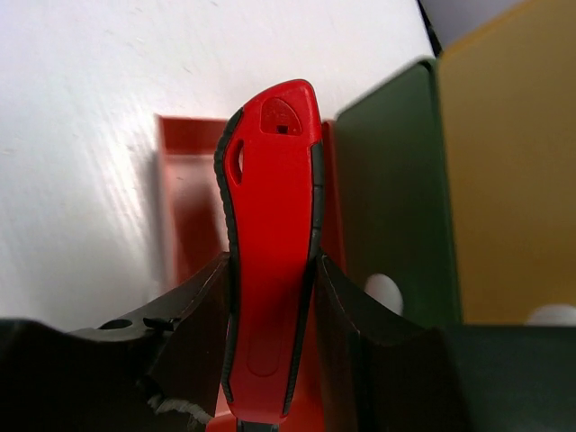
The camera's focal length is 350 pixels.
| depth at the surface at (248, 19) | 25.6 centimeters |
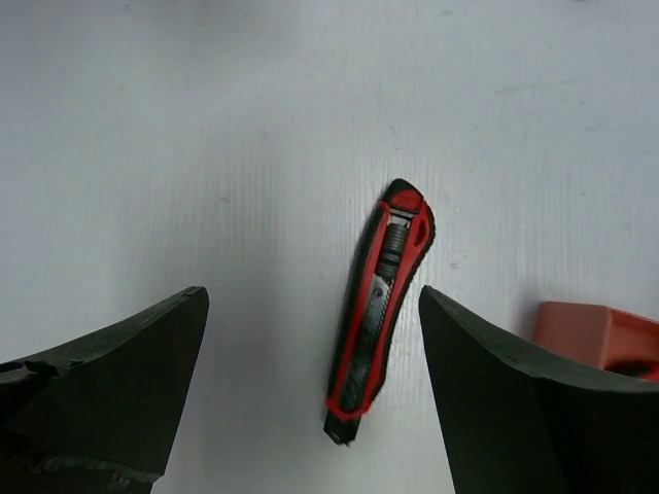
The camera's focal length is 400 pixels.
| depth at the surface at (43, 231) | 25.7 centimeters |
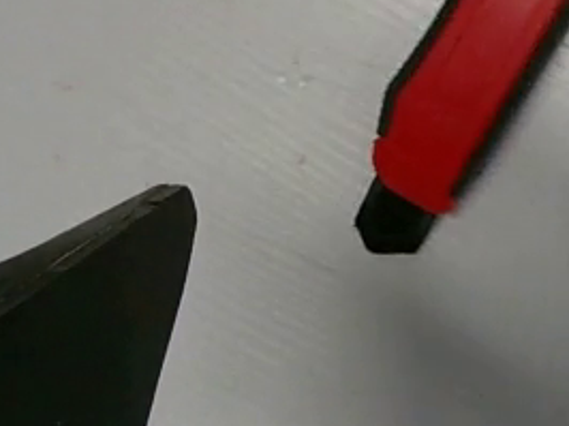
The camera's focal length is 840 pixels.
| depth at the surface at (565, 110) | 21.6 centimeters |
